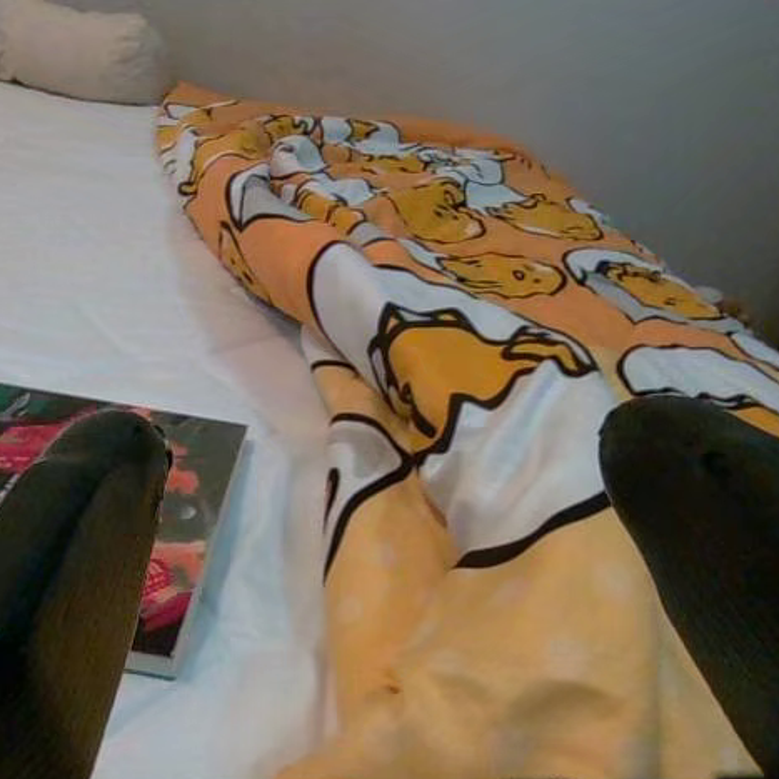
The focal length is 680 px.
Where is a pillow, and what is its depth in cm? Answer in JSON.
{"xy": [100, 74], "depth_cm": 107.2}
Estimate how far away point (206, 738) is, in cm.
22.3
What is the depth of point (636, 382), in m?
0.46
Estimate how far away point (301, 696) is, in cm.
24.1
